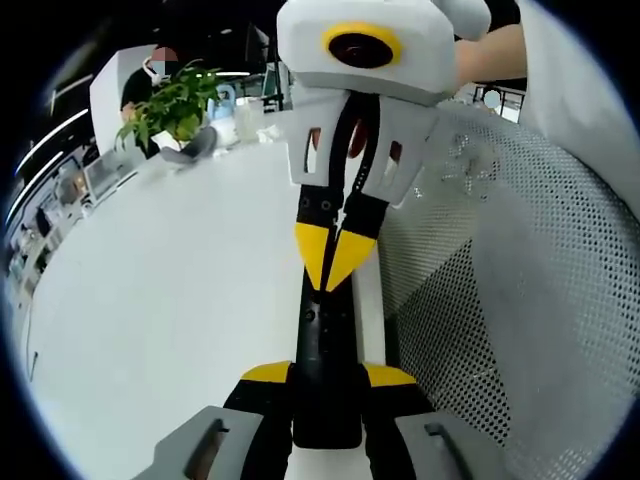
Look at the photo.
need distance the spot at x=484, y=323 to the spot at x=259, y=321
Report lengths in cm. 17.0 centimetres
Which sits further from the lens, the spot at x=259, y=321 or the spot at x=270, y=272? The spot at x=270, y=272
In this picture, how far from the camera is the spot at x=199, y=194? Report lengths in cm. 30.1 centimetres
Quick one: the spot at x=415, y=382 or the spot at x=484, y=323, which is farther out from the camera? The spot at x=484, y=323
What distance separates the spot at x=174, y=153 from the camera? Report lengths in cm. 35.4 centimetres
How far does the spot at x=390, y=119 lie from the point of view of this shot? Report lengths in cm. 8.3 centimetres
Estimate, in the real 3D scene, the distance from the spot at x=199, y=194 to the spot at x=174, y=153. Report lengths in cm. 21.0 centimetres
